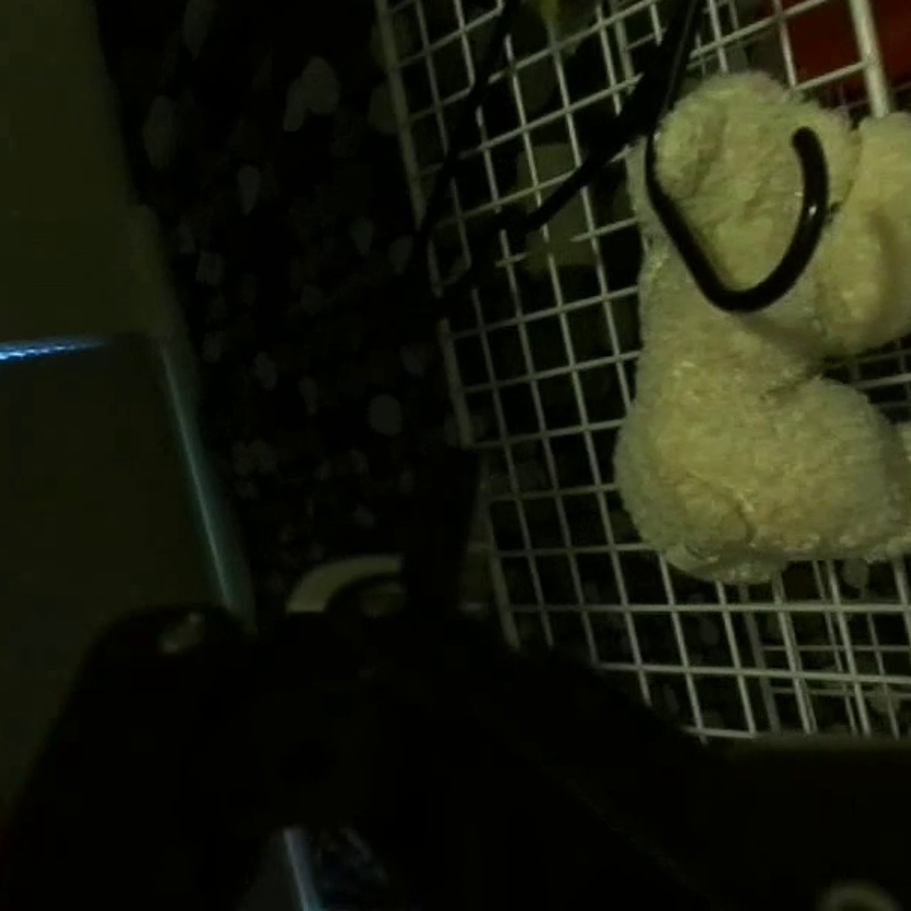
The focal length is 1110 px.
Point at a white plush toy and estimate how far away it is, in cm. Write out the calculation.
Location: (769, 470)
Endpoints: (769, 78), (796, 560)
Span in pixels = √((796 - 769)² + (560 - 78)²) = 483 px
Real span ≈ 15.2 cm
Depth = focal length × real span / span in pixels = 1110 × 15.2 / 483 = 34.9 cm
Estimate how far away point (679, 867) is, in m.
0.073
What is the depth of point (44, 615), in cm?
119.8
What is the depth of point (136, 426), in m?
1.319
